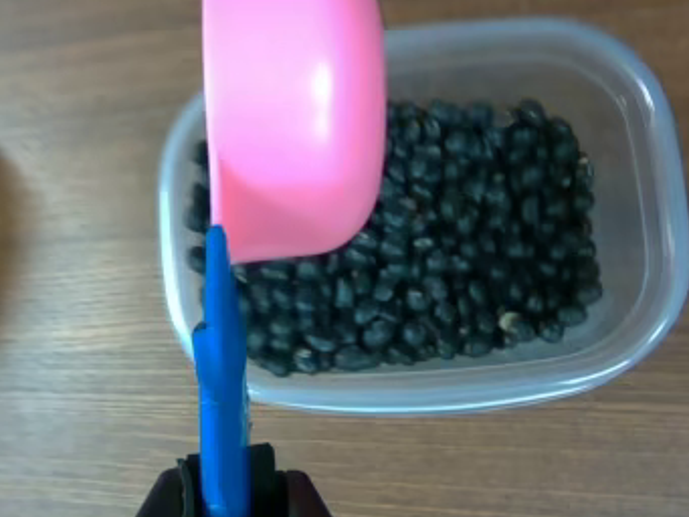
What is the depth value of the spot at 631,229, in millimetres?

222 millimetres.

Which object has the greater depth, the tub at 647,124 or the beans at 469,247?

The beans.

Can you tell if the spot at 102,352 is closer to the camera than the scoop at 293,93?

No.

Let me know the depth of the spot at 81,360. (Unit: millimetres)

292 millimetres.

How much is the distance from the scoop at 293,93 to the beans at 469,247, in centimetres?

13.9 centimetres.

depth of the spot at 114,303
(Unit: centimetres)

29.3 centimetres.

